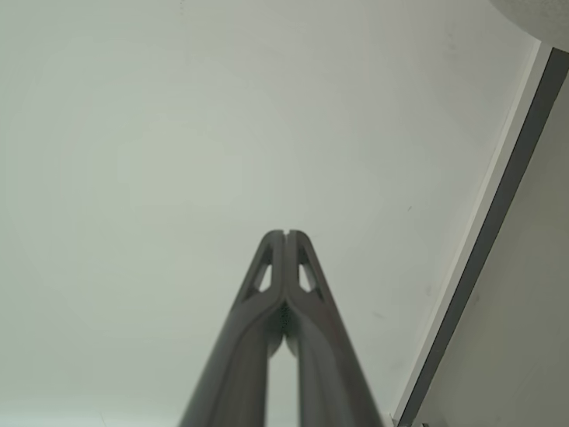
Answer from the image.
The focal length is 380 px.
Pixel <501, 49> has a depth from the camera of 54 cm.
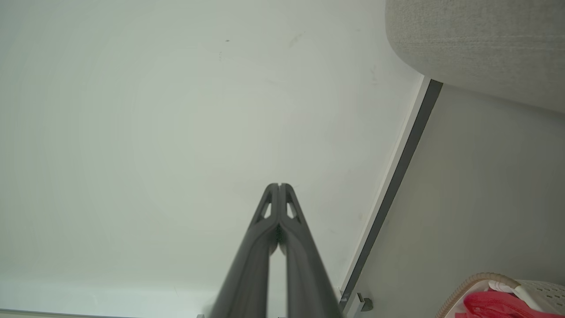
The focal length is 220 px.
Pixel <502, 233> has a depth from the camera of 38 cm.
